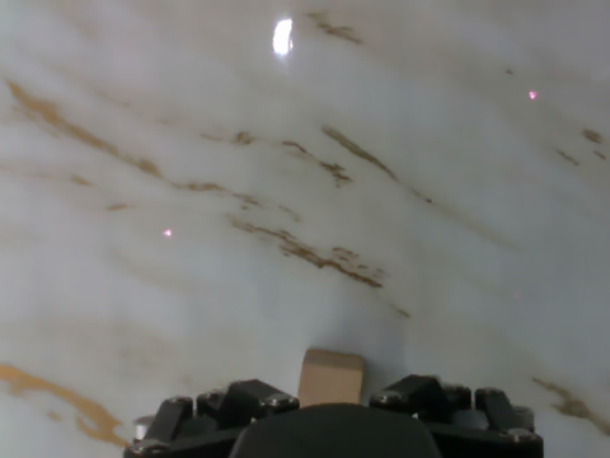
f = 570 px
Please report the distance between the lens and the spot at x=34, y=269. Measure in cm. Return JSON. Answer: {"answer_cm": 34.6}
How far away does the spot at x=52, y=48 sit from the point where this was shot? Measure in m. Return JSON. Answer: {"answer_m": 0.337}
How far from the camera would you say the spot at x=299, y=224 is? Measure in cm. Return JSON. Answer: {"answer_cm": 33.1}
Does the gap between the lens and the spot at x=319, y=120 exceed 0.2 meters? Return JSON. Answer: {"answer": true}
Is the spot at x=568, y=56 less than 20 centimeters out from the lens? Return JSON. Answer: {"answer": false}
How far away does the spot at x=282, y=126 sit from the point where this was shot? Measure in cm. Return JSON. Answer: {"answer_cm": 32.8}
